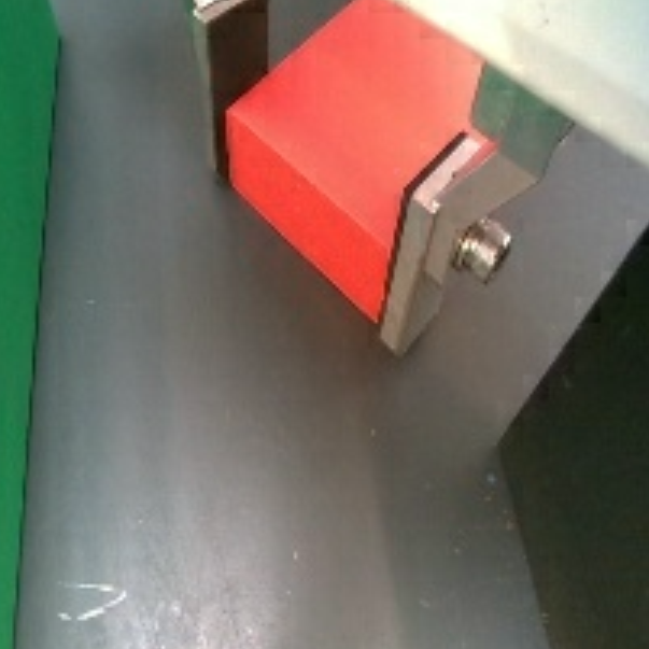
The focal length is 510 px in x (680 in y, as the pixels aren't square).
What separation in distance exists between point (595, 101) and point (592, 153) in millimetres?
135

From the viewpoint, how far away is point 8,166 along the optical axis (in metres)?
0.127

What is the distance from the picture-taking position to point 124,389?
0.428 ft

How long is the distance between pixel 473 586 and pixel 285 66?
0.415ft

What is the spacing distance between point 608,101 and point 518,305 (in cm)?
9.3

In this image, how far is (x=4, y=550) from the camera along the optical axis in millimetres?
102

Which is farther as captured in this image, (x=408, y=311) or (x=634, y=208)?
(x=634, y=208)

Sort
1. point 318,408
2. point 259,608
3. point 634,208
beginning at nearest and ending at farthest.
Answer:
point 259,608 → point 318,408 → point 634,208

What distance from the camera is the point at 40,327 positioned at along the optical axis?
136mm

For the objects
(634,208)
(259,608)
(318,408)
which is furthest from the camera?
(634,208)

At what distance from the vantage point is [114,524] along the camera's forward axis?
11.6 centimetres

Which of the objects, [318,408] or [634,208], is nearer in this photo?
[318,408]

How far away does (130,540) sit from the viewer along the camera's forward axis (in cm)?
11.5

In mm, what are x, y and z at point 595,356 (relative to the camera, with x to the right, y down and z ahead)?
(49, 4, 95)

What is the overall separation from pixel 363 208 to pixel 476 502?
6.3cm

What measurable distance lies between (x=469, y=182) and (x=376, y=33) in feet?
0.271

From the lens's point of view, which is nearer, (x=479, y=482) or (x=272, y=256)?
(x=479, y=482)

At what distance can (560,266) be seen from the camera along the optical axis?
16.0 cm

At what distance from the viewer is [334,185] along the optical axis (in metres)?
0.141

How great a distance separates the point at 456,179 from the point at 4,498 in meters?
0.111

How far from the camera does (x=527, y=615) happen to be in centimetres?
11.7

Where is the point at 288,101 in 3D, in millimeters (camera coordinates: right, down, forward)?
(-11, -52, 156)

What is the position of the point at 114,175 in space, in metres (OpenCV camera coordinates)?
(-0.069, -0.037, 0.162)
